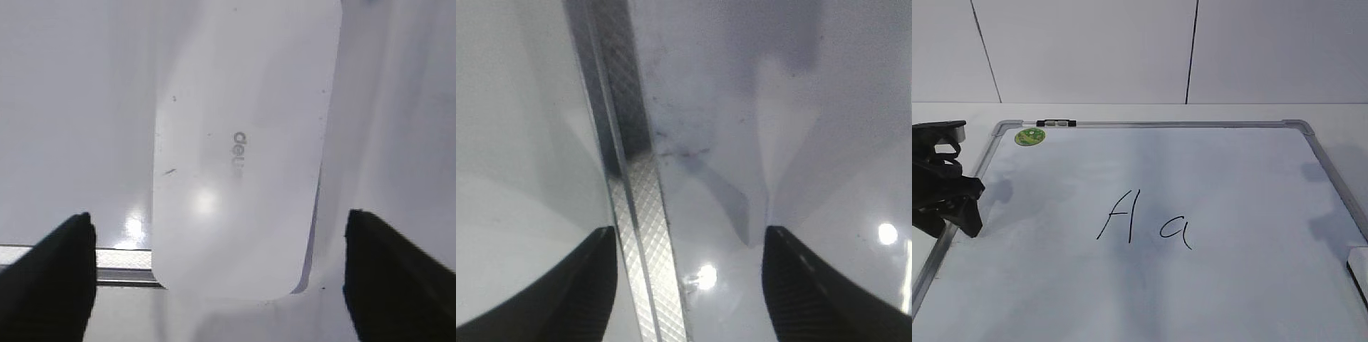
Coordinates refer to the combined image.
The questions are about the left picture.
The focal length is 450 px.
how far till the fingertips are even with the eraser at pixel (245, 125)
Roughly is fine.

Still 5 centimetres.

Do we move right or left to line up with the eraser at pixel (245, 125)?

Right, that's it.

